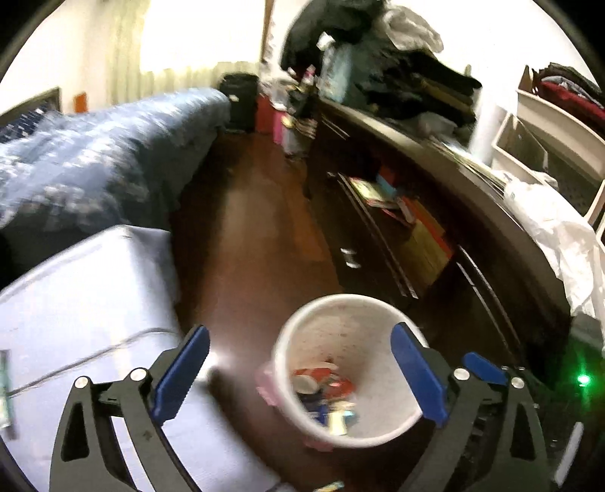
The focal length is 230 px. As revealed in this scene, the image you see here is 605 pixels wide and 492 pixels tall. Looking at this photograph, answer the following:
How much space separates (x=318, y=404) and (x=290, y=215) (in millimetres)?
1041

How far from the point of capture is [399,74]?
40.7cm

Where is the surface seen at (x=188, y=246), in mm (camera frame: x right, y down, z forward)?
(-504, -64, 980)

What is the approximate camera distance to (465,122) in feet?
1.520

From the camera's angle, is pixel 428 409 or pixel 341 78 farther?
pixel 341 78

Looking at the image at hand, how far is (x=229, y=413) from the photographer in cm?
53.0

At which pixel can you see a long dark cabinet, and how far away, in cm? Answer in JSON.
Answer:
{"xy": [416, 235], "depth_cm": 61.6}

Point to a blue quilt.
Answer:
(95, 159)

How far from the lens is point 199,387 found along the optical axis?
6.17 inches

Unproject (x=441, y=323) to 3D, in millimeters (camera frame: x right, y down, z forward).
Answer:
(266, 117, 362)

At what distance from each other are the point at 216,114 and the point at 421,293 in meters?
1.434

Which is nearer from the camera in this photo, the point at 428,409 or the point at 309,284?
the point at 428,409

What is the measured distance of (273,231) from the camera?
114.0 centimetres

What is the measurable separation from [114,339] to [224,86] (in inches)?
104.91

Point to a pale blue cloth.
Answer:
[76,303]

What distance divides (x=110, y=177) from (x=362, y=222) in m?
0.677

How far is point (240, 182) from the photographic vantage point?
4.881 feet

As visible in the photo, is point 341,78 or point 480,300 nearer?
point 480,300

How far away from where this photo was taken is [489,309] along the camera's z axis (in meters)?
0.254

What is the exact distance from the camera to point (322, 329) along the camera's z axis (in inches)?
15.00
